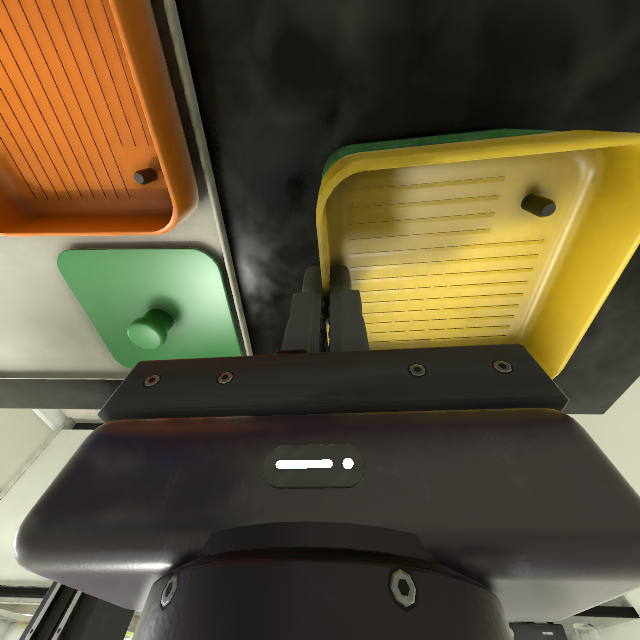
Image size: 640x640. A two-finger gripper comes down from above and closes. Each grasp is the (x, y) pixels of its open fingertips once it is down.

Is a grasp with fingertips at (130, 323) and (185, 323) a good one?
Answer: Yes

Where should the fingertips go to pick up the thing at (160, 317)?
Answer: [[128, 304], [183, 338]]

